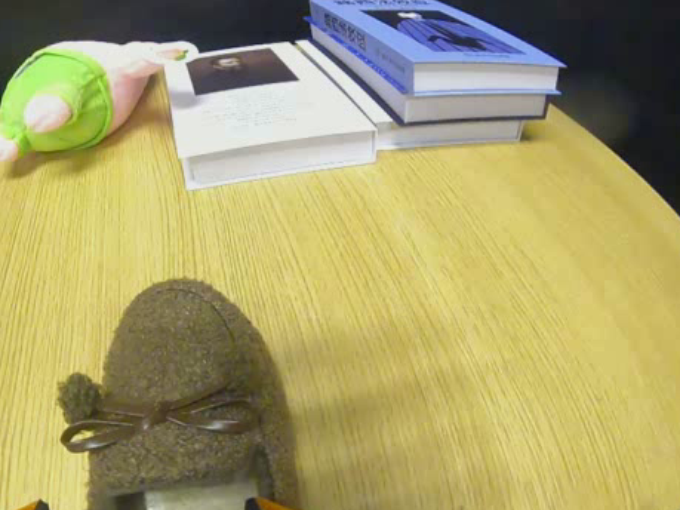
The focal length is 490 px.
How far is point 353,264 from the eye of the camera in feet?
1.062

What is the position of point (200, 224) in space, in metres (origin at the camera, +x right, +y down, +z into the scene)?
(-0.101, -0.026, 0.348)

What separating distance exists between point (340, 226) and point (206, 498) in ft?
0.802

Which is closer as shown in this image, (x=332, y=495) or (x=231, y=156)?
(x=332, y=495)

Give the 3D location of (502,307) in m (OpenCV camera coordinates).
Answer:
(0.109, 0.034, 0.304)

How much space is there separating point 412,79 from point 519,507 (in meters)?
0.329

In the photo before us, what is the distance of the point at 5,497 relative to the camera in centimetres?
18.3

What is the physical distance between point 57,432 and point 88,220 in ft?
0.674

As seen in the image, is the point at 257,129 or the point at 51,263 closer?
the point at 51,263

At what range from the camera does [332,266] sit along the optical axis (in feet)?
1.057

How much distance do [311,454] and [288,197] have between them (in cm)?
22.2

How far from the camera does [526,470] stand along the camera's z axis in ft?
0.735

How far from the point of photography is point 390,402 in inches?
9.87

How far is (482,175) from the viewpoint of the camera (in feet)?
1.330

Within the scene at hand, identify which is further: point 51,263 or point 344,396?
point 51,263

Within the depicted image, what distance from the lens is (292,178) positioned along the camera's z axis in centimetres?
39.1

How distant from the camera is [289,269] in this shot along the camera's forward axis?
318 millimetres
